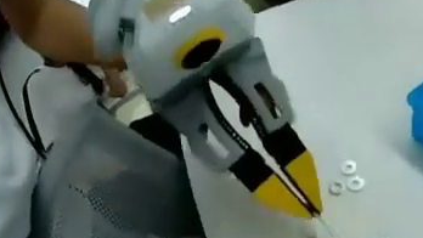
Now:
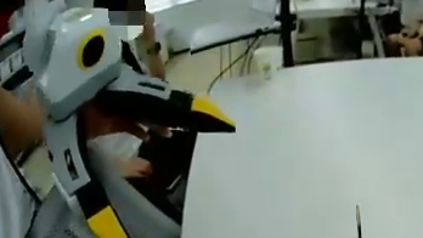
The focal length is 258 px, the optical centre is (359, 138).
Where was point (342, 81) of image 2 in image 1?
[291, 16]
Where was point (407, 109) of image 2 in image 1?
[357, 18]
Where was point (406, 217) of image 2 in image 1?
[382, 84]
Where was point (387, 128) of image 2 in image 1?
[343, 33]
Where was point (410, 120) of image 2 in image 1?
[362, 25]
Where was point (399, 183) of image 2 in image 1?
[367, 64]
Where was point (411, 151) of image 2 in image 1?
[370, 42]
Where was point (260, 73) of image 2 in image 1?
hidden
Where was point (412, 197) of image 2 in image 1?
[382, 70]
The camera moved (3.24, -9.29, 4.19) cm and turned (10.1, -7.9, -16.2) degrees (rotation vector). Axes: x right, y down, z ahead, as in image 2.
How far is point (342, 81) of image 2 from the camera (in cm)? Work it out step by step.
In image 1: (291, 16)
Lens distortion: too large to triangulate
Estimated depth ≈ 61.0 cm
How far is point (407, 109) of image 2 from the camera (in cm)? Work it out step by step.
In image 1: (357, 18)
Lens distortion: too large to triangulate
Estimated depth ≈ 51.4 cm
